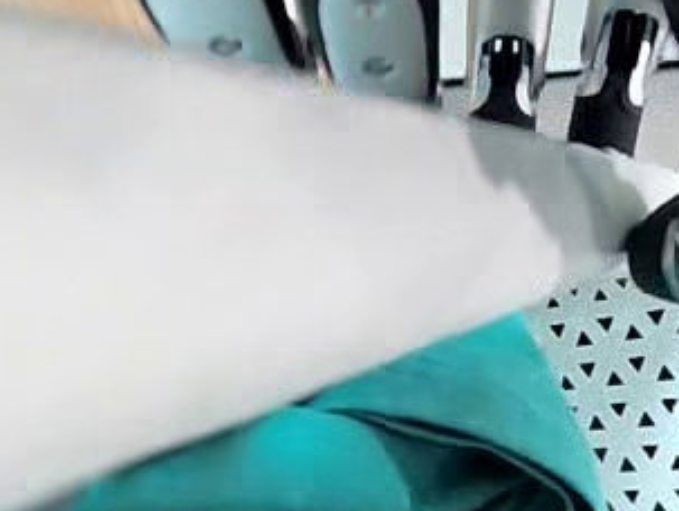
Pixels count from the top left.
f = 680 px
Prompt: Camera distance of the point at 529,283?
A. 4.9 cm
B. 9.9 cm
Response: B

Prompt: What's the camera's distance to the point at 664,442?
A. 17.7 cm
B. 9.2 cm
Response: A

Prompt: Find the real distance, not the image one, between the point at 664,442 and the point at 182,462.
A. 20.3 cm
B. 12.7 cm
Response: B

